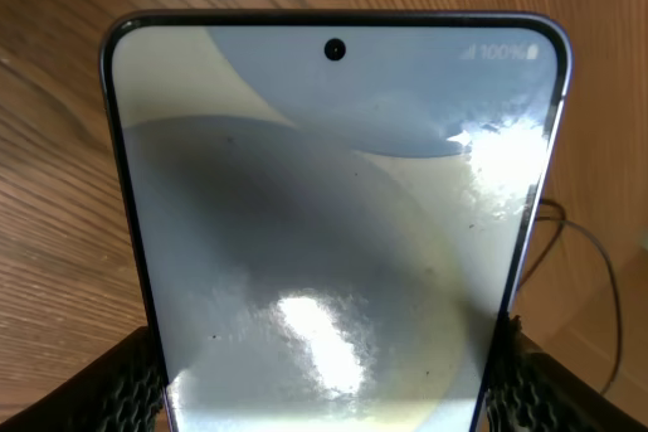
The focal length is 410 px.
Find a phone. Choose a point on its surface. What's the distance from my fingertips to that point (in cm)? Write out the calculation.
Where the fingertips would meet: pixel (305, 350), depth ≈ 9.5 cm
Phone: pixel (335, 136), depth ≈ 6.8 cm
Ahead = object depth − fingertip depth = 6.8 − 9.5 = -2.7 cm
Right of the fingertips ≈ 0.5 cm
Down from the fingertips ≈ -4.5 cm
Straight-line distance = √(ahead² + right² + down²) = √((-2.7)² + 0.5² + (-4.5)²) = 5.3 cm
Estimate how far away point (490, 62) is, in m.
0.064
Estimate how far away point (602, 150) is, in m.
0.459
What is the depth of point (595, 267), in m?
0.704
